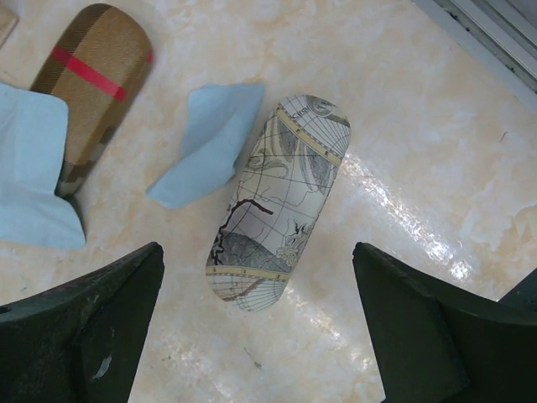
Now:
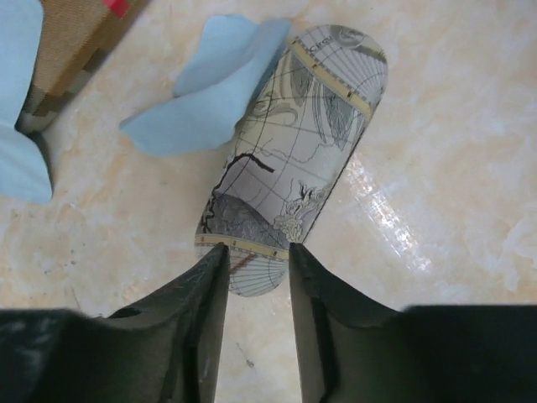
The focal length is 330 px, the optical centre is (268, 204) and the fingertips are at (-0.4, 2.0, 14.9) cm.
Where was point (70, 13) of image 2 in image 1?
[86, 105]
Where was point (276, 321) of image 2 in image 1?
[274, 325]
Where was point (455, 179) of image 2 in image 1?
[405, 184]
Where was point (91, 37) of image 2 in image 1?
[102, 119]
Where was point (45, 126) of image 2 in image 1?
[76, 189]
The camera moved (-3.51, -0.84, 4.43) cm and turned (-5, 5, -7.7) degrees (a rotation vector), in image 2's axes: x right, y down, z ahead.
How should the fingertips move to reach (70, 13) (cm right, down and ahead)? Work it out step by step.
In image 1: (86, 105)
Lens distortion: small
With the camera's turn undone = (86, 105) rotated by (5, -5, 7.7) degrees = (58, 38)
Disparity in y = 38 - 13 = 25 px
Pixels from centre = 38 - 204 = -166 px
Depth = (focal length · move down - pixels from centre · move ahead) / disparity = (330 · (-0.84) - (-166) · 4.43) / 25 = (-277.2 - (-735.38)) / 25 = 458.18 / 25 = 18.3 cm
Right of the camera ≈ -11.1 cm
Down from the camera ≈ -10.8 cm
Offset = (right, down, depth) - fingertips = (-11.1, -10.8, 18.3) - (-0.4, 2.0, 14.9) = (-10.7, -12.8, 3.4) cm
Between the fingers? no
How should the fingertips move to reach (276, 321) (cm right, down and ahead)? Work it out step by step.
In image 1: (274, 325)
Lens distortion: small
With the camera's turn undone = (274, 325) rotated by (5, -5, 7.7) degrees = (231, 292)
Disparity in x = 231 - 276 = -45 px
Pixels from centre = 231 - 268 = -37 px
Depth = (focal length · move right - pixels from centre · move ahead) / disparity = (330 · (-3.51) - (-37) · 4.43) / (-45) = (-1158.3 - (-163.91)) / (-45) = -994.39 / (-45) = 22.1 cm
Right of the camera = (x - centre x) · depth / focal length = (276 - 268) · 22.1 / 330 = 0.5 cm
Down from the camera = (y - centre y) · depth / focal length = (321 - 204) · 22.1 / 330 = 7.8 cm
Offset = (right, down, depth) - fingertips = (0.5, 7.8, 22.1) - (-0.4, 2.0, 14.9) = (0.9, 5.8, 7.2) cm
Between the fingers? no
